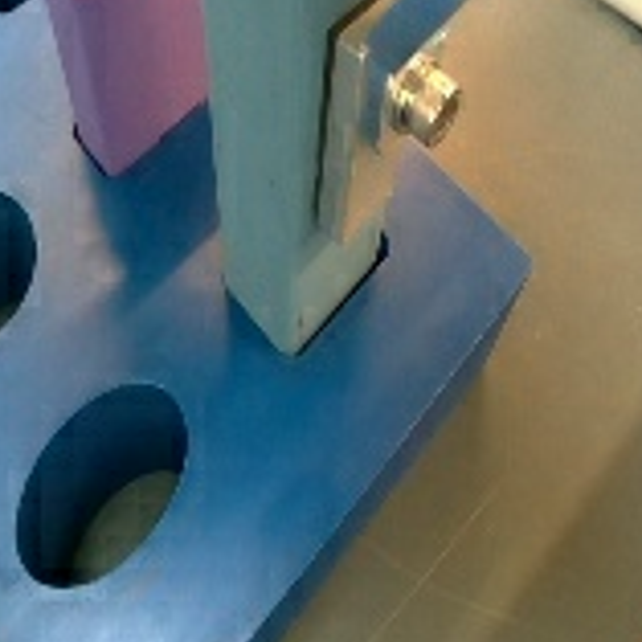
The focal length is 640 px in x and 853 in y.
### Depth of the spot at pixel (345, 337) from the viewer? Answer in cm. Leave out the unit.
17

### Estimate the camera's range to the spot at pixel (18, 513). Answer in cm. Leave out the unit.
15

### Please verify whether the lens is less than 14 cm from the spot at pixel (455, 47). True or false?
False

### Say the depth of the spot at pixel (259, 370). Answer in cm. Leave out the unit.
17

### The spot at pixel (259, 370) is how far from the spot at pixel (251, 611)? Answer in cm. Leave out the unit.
5

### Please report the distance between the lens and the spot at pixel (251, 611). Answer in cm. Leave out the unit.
14

